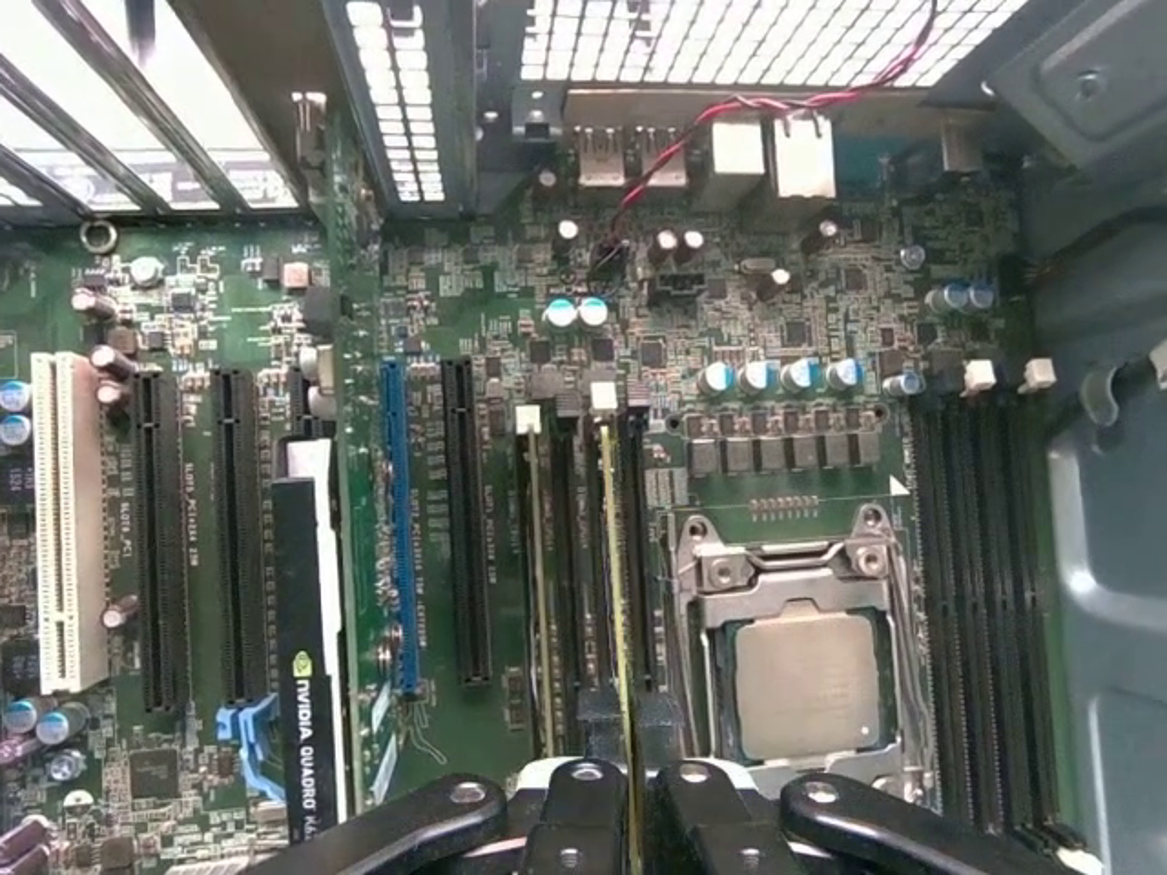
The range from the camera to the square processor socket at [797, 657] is 21.1 centimetres.
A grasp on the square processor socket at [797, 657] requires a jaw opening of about 4.4 centimetres.
